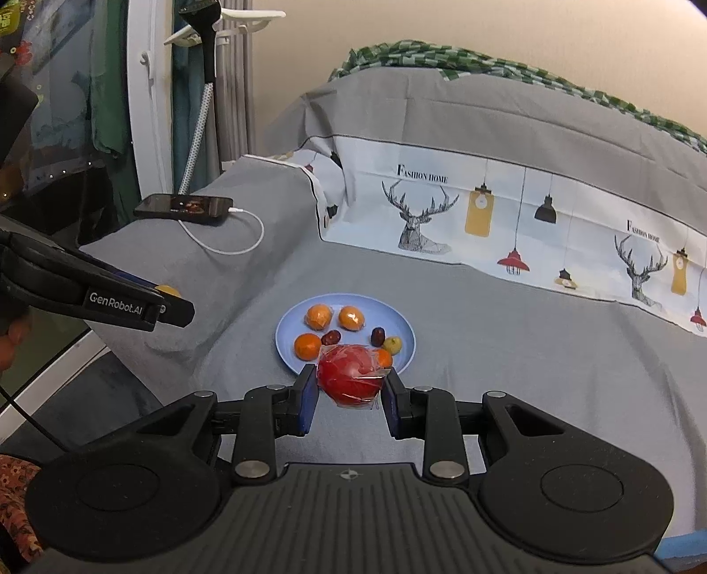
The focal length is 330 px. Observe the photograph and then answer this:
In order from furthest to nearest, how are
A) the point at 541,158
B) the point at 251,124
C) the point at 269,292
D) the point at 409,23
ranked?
the point at 251,124 > the point at 409,23 > the point at 541,158 > the point at 269,292

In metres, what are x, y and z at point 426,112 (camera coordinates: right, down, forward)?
(0.187, -0.459, 0.721)

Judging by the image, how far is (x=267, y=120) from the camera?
108.0cm

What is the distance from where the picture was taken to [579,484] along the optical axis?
0.044m

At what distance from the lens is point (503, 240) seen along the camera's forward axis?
2.371 ft

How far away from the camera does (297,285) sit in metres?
0.611

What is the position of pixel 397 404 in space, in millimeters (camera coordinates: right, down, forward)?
(15, 35, 102)

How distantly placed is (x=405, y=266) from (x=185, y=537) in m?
0.671

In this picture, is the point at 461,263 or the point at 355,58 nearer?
the point at 461,263

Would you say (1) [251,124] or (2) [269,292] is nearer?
(2) [269,292]

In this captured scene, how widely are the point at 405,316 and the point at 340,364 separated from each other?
42.7cm

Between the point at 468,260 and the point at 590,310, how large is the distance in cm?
30.2

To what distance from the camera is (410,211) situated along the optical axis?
791 millimetres

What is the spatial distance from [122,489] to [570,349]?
61.2cm

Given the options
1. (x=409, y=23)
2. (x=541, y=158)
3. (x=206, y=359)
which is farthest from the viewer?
(x=409, y=23)

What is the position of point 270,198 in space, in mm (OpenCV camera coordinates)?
(-149, -178, 575)

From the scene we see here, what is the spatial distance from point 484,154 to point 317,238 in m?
0.453

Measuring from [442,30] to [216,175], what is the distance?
0.867 meters

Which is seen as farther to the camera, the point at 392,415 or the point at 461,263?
the point at 461,263

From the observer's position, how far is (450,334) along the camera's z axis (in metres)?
0.514

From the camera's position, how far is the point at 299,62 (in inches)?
35.91

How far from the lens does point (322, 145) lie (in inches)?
31.93

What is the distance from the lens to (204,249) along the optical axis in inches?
17.10
